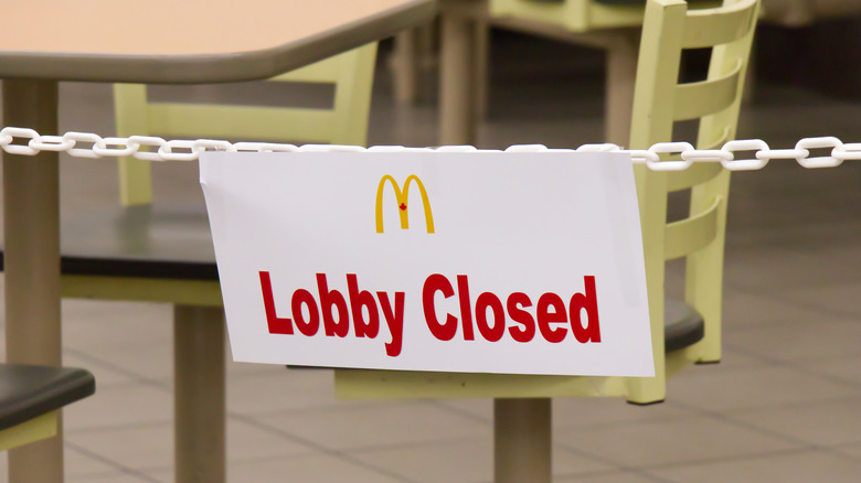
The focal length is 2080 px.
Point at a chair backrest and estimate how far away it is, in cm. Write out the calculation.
Position in the image: (251, 118)
Edge pixels: (120, 136), (370, 92)
Span in the image = √((370 - 120)² + (136 - 92)²) = 254 px
True span ≈ 37.2 cm
Depth = focal length · true span / span in the image = 2080 · 37.2 / 254 = 304.6 cm
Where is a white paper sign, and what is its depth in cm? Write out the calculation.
Position in the image: (433, 261)
Edge pixels: (214, 242), (645, 278)
Span in the image = √((645 - 214)² + (278 - 242)²) = 433 px
True span ≈ 42.9 cm
Depth = focal length · true span / span in the image = 2080 · 42.9 / 433 = 206.1 cm
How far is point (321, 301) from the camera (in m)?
2.087
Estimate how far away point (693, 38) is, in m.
2.259
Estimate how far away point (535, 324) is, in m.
2.066
